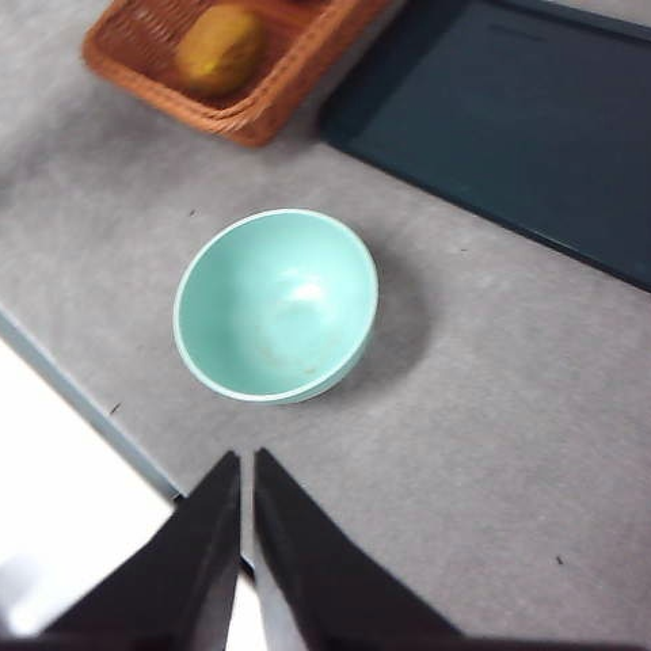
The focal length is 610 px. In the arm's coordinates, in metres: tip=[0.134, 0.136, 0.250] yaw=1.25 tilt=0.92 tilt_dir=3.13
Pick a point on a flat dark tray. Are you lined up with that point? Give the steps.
Flat dark tray: pixel (518, 122)
Where the gripper would land if it went straight down: (407, 581)
Error right in the picture ≈ 0.102 m
Error up in the picture ≈ 0.270 m
Picture right, in the arm's axes = (cos(yaw), sin(yaw)) = (cos(1.25), sin(1.25)) = (0.315, 0.949)
Picture up, in the arm's axes = (-sin(yaw), cos(yaw)) = (-0.949, 0.315)
Move = error right × picture right + error up × picture up = 0.102 × (0.315, 0.949) + 0.270 × (-0.949, 0.315) = (-0.224, 0.182) m
Goal = tip + move = (0.134, 0.136) + (-0.224, 0.182) = (-0.090, 0.318) m
Distance to move = √((-0.224)² + 0.182²) = 0.289 m
Lined up (within 0.02 m)? 0.289 ≥ 0.02, so no
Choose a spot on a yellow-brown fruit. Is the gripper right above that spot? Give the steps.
Yellow-brown fruit: pixel (217, 45)
Where the gripper would land if it went straight down: (407, 581)
Error right in the picture ≈ -0.087 m
Error up in the picture ≈ 0.359 m
Picture right, in the arm's axes = (cos(yaw), sin(yaw)) = (cos(1.25), sin(1.25)) = (0.315, 0.949)
Picture up, in the arm's axes = (-sin(yaw), cos(yaw)) = (-0.949, 0.315)
Move = error right × picture right + error up × picture up = -0.087 × (0.315, 0.949) + 0.359 × (-0.949, 0.315) = (-0.368, 0.031) m
Goal = tip + move = (0.134, 0.136) + (-0.368, 0.031) = (-0.234, 0.167) m
Distance to move = √((-0.368)² + 0.031²) = 0.369 m
Lined up (within 0.02 m)? 0.369 ≥ 0.02, so no
